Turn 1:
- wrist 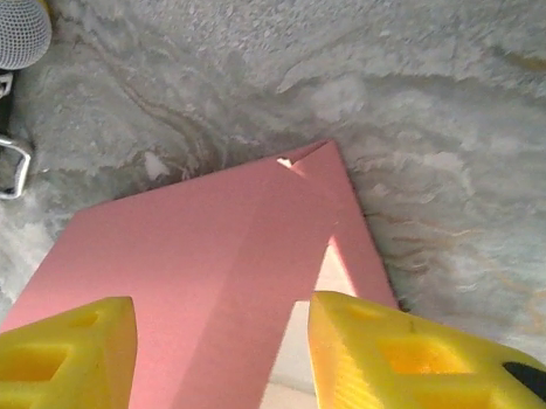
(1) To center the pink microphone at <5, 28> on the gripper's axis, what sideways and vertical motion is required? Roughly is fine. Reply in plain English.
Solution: It needs 121 mm left and 21 mm up.
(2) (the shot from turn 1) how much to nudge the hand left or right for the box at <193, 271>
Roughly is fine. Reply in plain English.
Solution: My estimate is 9 mm left.
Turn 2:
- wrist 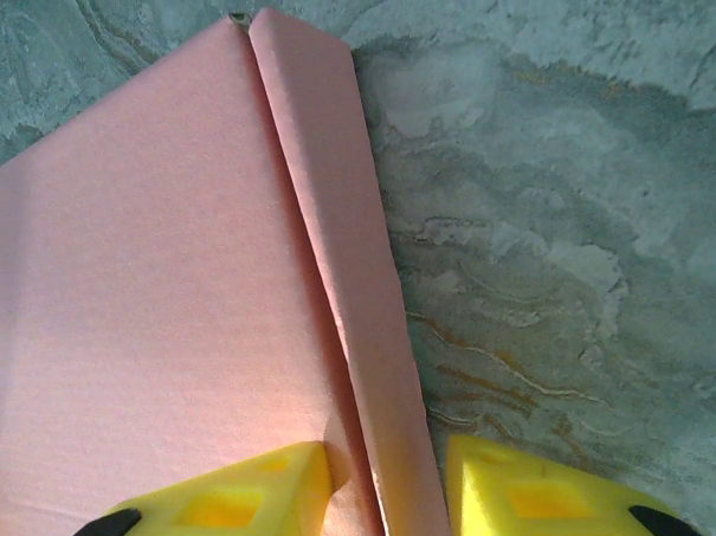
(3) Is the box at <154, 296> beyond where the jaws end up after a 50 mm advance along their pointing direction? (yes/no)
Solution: no
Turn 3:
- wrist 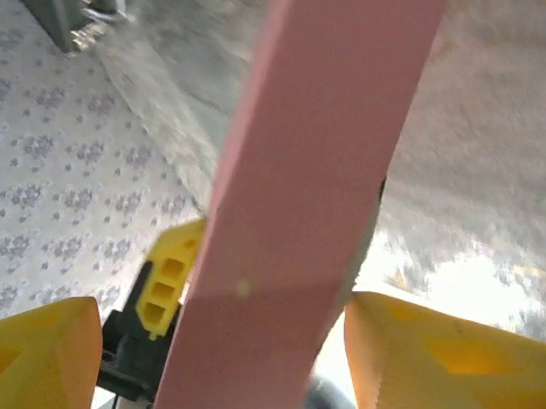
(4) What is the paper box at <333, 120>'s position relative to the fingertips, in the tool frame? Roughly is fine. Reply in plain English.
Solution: The paper box at <333, 120> is 18 mm right, 43 mm up and 1 mm back.
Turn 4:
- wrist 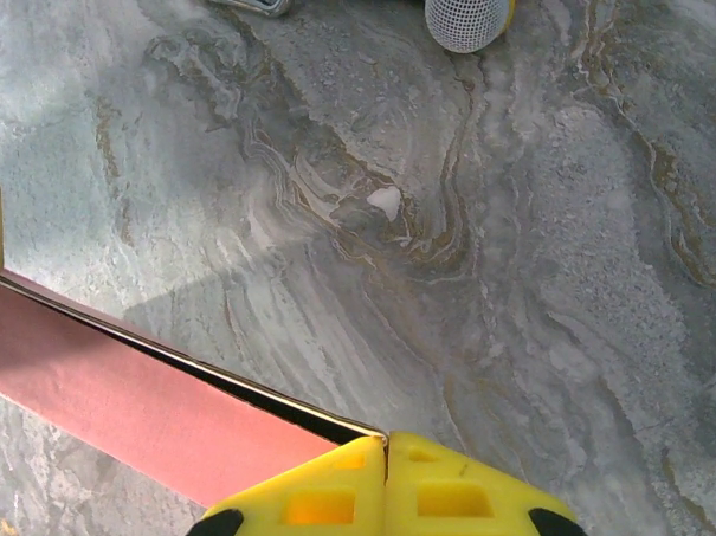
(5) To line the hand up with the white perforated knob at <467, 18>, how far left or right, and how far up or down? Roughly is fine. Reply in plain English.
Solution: Approximately 48 mm right and 97 mm up.
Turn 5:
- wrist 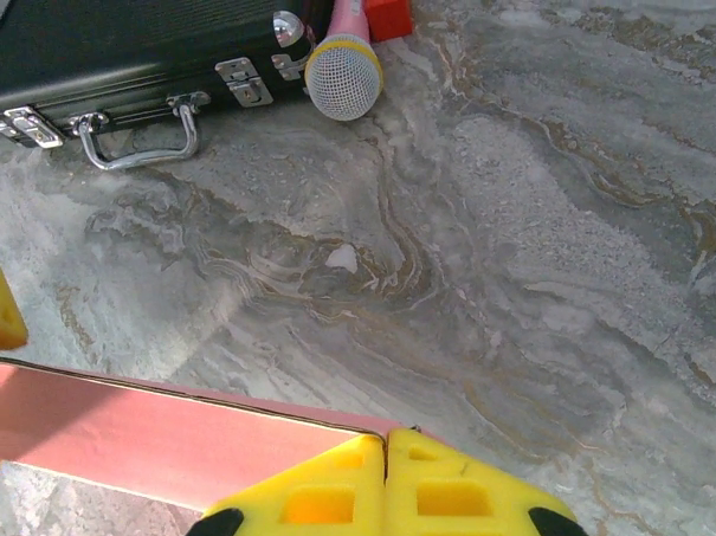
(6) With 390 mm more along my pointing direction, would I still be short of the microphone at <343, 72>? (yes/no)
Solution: no
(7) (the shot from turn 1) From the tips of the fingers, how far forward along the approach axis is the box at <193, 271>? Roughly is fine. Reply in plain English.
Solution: 55 mm from the fingertips.
